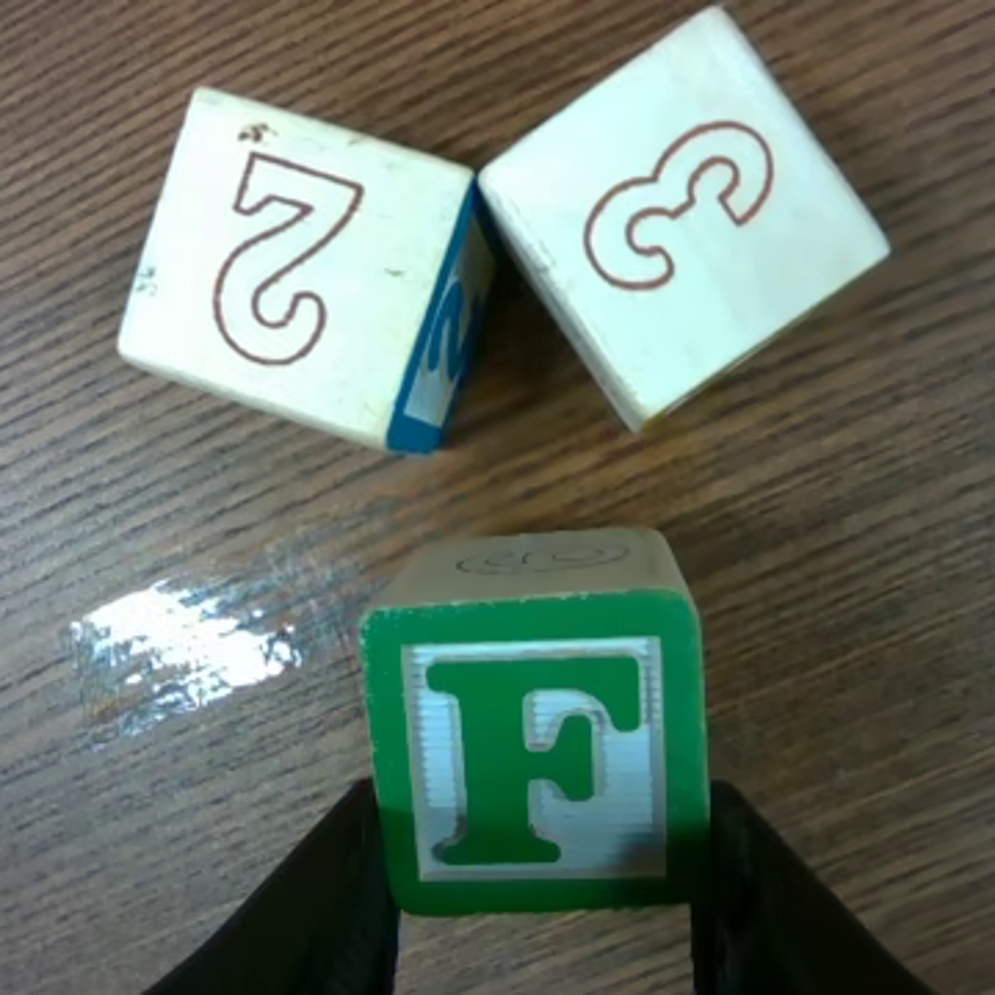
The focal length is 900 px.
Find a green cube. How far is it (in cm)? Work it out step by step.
Location: (529, 634)
Edges: (375, 735), (703, 711)
Size in pixels = √((703 - 375)² + (735 - 711)²) = 329 px
Physical size ≈ 2.9 cm
Distance = focal length · physical size / size in pixels = 900 · 2.9 / 329 = 7.9 cm
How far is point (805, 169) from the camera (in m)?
0.086
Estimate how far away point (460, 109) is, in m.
0.118
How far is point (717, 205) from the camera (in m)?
0.086
